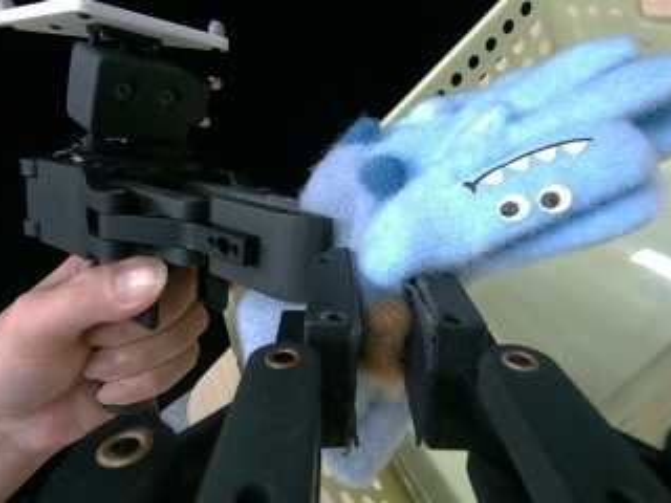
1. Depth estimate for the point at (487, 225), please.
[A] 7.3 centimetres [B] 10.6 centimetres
B
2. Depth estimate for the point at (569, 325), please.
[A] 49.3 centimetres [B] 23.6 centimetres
B
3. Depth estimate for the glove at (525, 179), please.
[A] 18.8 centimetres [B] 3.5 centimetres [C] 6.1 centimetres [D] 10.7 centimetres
D
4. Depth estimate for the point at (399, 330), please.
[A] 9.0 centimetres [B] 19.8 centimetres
A
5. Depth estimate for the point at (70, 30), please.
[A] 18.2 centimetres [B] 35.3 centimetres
A
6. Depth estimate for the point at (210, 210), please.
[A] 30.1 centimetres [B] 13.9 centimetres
B
